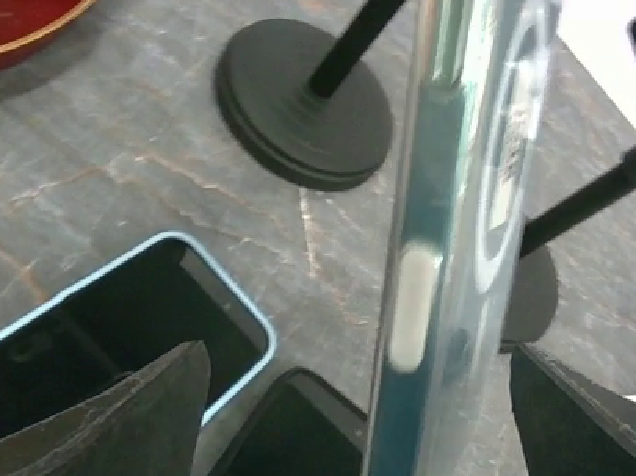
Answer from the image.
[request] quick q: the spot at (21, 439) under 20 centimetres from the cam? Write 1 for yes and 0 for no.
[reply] 1
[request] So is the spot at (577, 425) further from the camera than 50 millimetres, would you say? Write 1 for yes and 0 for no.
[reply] 1
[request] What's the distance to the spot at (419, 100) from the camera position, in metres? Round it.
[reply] 0.08
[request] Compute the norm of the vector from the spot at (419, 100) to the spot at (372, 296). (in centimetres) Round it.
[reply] 25
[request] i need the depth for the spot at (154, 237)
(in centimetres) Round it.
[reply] 27
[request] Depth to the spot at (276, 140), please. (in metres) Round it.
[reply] 0.33
